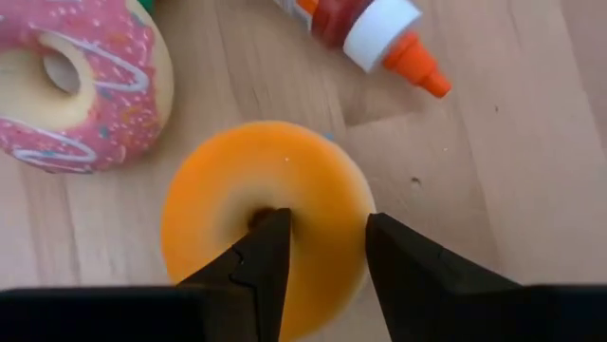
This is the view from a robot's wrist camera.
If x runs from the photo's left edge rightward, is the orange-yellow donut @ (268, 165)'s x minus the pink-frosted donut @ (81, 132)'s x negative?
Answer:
no
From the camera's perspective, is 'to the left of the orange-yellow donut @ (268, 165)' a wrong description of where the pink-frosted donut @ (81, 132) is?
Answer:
no
